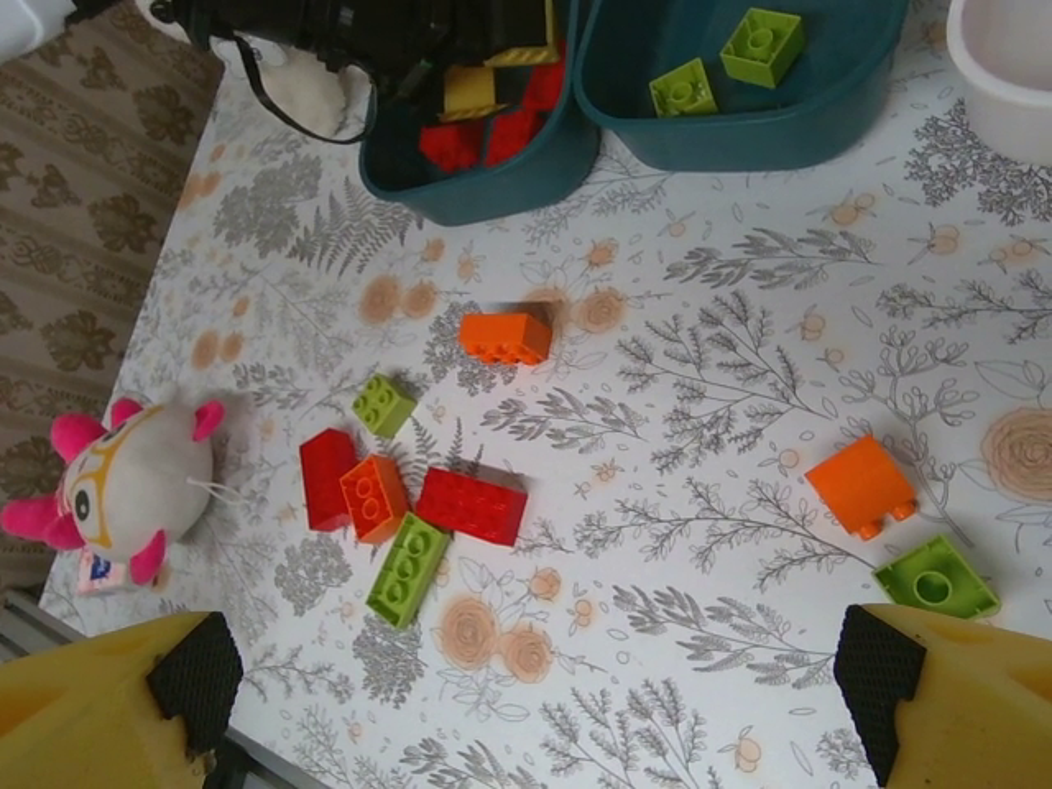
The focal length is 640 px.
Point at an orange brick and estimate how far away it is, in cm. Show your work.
Location: (862, 485)
Edge pixels: (830, 512), (900, 466)
Span in the image = √((900 − 830)² + (512 − 466)²) = 84 px
Actual span ≈ 3.4 cm
Depth = focal length × actual span / span in the image = 640 × 3.4 / 84 = 25.9 cm
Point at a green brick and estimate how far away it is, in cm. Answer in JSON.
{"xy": [934, 579], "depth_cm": 25.1}
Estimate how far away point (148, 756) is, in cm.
7.3
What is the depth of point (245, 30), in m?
0.332
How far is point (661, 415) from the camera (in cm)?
34.8
